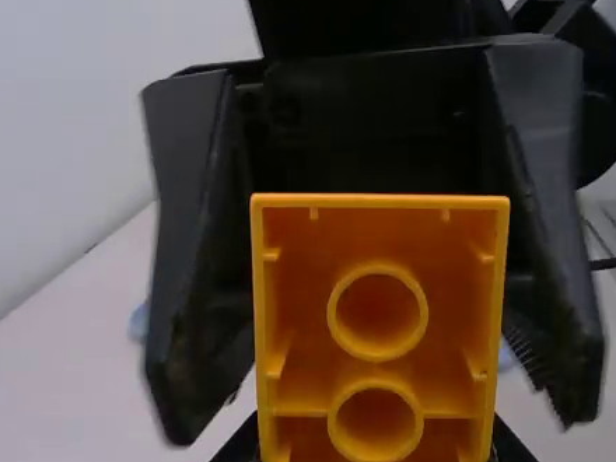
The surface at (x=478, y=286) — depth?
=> 0.075 metres
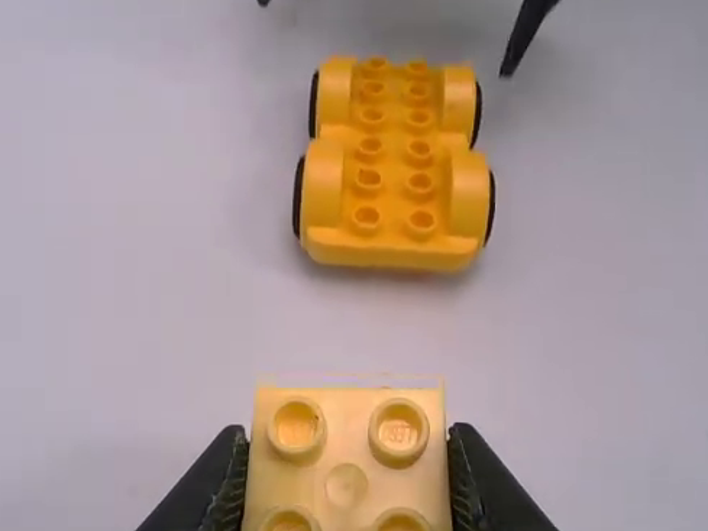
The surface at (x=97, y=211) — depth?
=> 0.193 metres
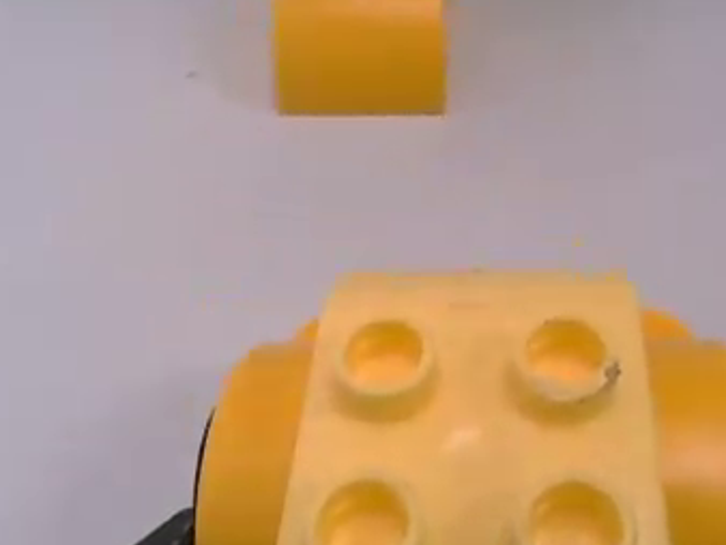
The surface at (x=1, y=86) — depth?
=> 0.178 metres
